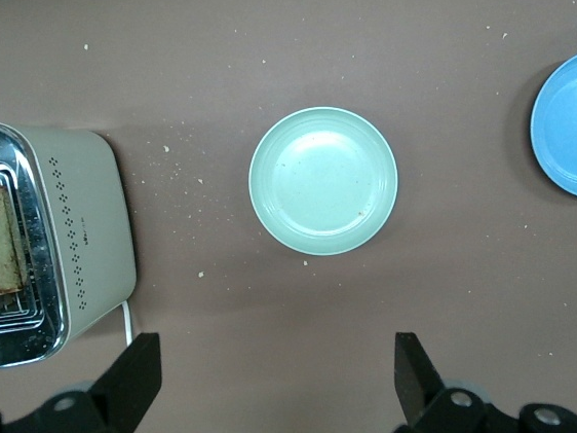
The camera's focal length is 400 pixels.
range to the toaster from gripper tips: 363 mm
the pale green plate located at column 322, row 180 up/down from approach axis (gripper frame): Up by 42 mm
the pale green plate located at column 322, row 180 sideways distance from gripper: Right by 35 mm
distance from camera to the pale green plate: 543 mm
